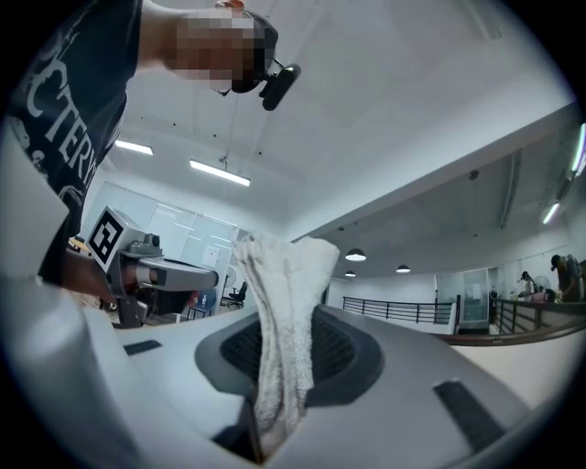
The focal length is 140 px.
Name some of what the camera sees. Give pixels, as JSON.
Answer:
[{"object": "cloth", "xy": [285, 310]}]

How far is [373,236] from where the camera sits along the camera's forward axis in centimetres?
473.8

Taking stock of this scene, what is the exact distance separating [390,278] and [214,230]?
7660 mm

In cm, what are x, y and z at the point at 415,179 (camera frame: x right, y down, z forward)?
(100.9, -44.8, 89.1)

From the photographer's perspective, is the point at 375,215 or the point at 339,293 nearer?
the point at 375,215

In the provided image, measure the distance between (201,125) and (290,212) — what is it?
109.39 inches

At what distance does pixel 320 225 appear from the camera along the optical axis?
2062mm

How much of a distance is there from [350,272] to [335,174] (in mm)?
5984

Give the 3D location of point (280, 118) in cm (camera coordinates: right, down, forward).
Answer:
(-23.3, -199.4, 198.1)

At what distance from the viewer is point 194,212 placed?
2.759 metres

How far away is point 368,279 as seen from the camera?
7.108 m

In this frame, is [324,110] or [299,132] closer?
[324,110]

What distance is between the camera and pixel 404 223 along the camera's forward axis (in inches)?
142.61

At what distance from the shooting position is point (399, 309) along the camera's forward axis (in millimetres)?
5039

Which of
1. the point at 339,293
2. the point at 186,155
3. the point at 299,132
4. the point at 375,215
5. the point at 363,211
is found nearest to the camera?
the point at 363,211

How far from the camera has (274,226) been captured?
3627 mm

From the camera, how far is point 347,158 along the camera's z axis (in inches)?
74.12

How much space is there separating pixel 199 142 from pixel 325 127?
264.6 cm
